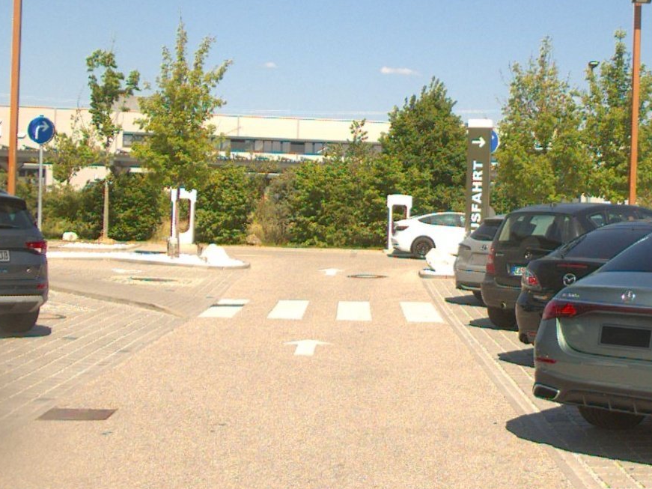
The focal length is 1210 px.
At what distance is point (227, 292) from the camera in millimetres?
21231

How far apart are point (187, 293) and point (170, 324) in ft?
15.4

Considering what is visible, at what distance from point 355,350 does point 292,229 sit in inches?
1142

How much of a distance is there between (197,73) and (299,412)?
18818mm

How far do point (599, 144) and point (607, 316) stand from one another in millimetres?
20400

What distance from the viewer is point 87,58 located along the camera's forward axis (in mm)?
39796

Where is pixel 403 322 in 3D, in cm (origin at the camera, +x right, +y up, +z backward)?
(105, -99, -1618)

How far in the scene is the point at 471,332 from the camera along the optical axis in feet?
48.9

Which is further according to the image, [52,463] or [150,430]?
[150,430]

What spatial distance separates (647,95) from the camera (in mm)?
26947

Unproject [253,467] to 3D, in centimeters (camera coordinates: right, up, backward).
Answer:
(-42, -126, -723)

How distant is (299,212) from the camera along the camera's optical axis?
136 ft

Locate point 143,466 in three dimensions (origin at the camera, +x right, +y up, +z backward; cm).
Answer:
(-107, -125, -727)

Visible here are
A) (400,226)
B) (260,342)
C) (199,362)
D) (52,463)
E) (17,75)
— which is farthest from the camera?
(400,226)

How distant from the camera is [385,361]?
12.1m

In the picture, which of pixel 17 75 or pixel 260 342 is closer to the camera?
pixel 260 342

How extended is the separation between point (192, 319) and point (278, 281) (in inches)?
249

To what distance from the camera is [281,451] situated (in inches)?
304

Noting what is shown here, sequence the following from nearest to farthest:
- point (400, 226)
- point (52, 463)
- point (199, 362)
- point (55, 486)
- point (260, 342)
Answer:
point (55, 486) → point (52, 463) → point (199, 362) → point (260, 342) → point (400, 226)

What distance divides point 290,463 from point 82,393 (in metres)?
3.25

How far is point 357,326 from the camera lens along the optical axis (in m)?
15.8

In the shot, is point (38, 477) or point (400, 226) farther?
point (400, 226)

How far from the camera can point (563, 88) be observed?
1076 inches
